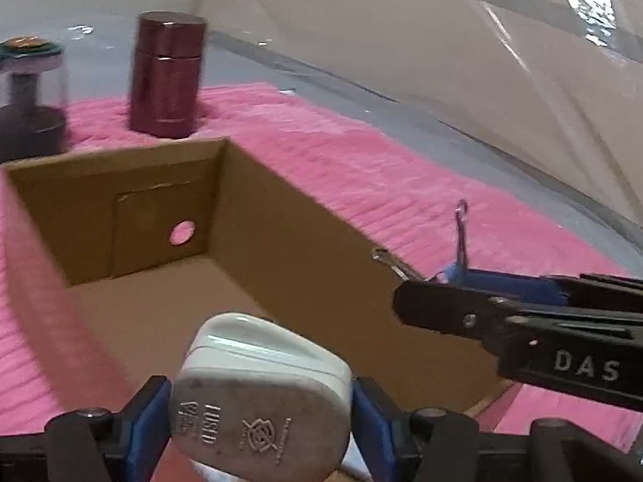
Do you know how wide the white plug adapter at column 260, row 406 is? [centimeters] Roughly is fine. ~5 cm.
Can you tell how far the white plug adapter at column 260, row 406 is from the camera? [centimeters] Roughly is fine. ~13 cm.
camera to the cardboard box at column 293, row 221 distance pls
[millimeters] ~455 mm.
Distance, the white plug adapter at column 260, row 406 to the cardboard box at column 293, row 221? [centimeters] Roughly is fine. ~33 cm.
